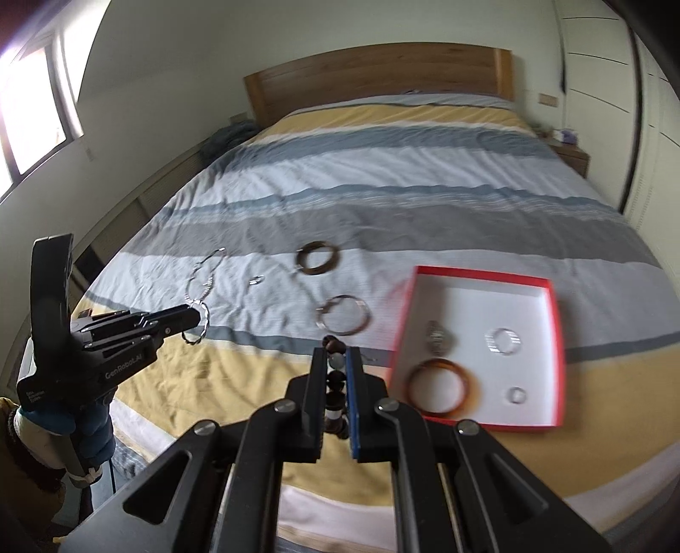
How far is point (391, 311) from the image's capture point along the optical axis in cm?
36.0

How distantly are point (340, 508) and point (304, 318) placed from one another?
0.261 metres

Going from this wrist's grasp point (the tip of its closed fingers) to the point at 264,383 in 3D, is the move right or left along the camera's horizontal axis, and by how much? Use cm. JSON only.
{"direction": "left", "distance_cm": 9.5}

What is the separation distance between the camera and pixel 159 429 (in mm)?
284

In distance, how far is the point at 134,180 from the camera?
1182mm

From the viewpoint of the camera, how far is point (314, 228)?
532 millimetres

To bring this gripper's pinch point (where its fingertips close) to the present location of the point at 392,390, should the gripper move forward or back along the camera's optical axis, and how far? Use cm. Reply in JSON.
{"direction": "forward", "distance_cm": 14.9}

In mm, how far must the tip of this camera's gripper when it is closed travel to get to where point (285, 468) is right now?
205

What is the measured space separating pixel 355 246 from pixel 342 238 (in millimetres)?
38

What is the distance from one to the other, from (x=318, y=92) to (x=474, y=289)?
1741mm

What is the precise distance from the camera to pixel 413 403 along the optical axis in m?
0.264

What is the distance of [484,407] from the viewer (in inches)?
9.44

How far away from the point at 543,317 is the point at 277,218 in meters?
0.579

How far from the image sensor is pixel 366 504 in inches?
7.83

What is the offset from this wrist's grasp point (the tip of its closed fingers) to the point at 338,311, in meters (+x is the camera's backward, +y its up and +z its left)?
(-0.248, 0.001, -0.002)

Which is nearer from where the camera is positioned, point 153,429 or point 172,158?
point 153,429

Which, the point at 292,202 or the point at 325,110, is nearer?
the point at 292,202

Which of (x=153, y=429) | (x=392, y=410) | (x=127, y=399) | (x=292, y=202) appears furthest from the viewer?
(x=292, y=202)

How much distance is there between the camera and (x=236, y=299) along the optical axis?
43.4 cm

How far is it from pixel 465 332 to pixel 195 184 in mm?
1145

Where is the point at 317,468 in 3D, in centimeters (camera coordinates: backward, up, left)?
(-23.1, -19.5, 2.1)

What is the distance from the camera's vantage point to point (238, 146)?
128.8cm

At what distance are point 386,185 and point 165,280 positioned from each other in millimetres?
596

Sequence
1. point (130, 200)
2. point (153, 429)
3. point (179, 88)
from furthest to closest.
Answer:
point (179, 88)
point (130, 200)
point (153, 429)

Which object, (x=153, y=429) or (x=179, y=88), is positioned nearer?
(x=153, y=429)

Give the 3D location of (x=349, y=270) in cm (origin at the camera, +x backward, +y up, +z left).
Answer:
(-42.7, 2.7, -2.1)

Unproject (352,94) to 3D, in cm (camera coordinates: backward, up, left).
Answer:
(-139.3, 128.1, -10.9)
